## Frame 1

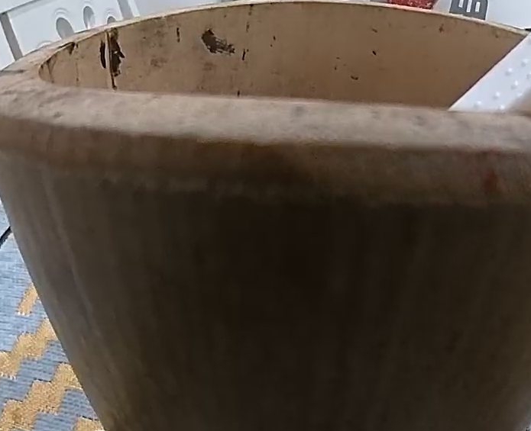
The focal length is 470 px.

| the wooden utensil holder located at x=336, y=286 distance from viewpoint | 1.4 inches. |
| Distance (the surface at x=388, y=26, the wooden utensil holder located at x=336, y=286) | 3.5 inches. |
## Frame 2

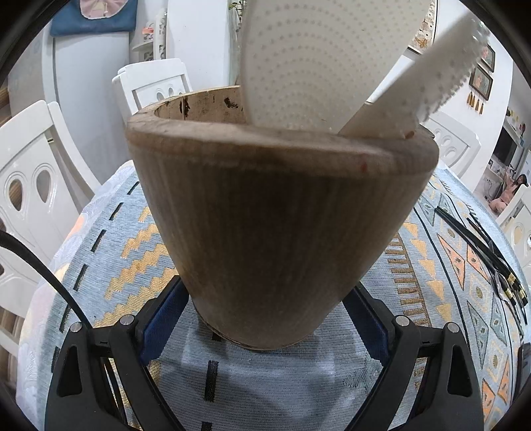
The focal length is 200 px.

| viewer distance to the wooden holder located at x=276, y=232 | 1.7 inches. |
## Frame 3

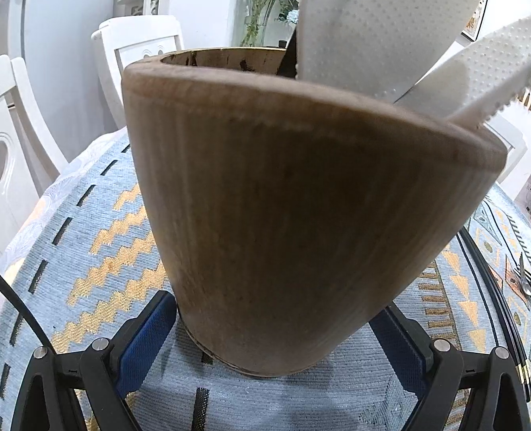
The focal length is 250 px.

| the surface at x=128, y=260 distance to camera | 6.5 inches. |
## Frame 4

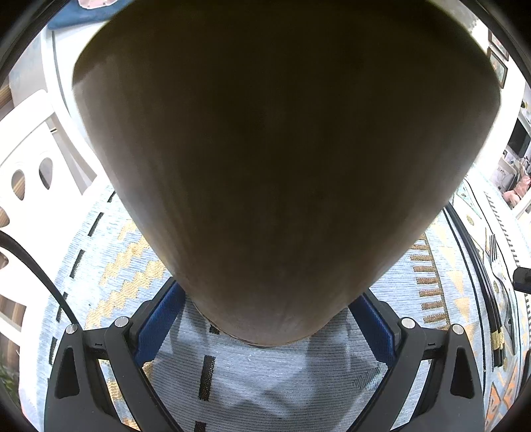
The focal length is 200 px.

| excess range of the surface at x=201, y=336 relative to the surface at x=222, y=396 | 0.9 inches. |
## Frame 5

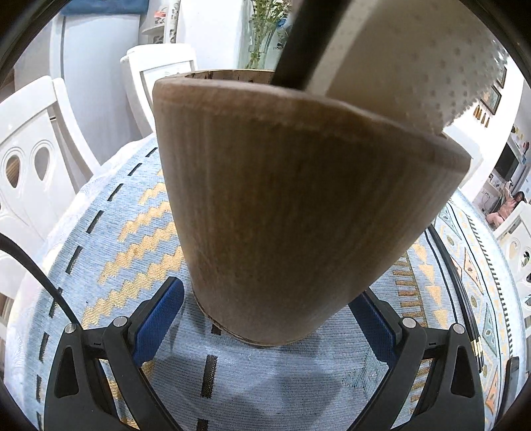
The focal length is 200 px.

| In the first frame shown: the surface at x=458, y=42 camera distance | 3.8 inches. |
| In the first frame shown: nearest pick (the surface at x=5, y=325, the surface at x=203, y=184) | The surface at x=203, y=184. |
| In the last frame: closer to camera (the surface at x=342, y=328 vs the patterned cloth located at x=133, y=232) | The surface at x=342, y=328. |
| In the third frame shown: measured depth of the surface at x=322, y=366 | 5.2 inches. |
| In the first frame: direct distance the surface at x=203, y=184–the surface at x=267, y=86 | 3.3 inches. |
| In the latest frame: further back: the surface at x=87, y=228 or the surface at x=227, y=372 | The surface at x=87, y=228. |
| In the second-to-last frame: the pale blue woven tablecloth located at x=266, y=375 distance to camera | 3.4 inches. |
